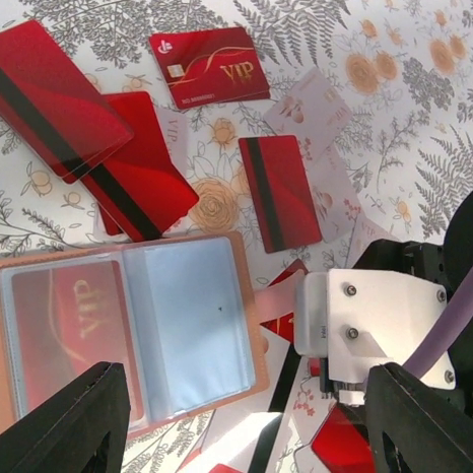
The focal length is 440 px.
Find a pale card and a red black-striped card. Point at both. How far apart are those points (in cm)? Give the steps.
Pale card: at (310, 115), depth ≈ 36.0 cm
Red black-striped card: at (282, 199), depth ≈ 32.5 cm
Gap in the image plane ≈ 7.6 cm
Depth gap = 36.0 - 32.5 = 3.5 cm
Distance = √(gap in the image plane² + depth gap²) = √(7.6² + 3.5²) = 8.4 cm
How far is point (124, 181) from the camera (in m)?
0.26
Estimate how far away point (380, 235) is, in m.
0.37
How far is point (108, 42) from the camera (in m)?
0.28
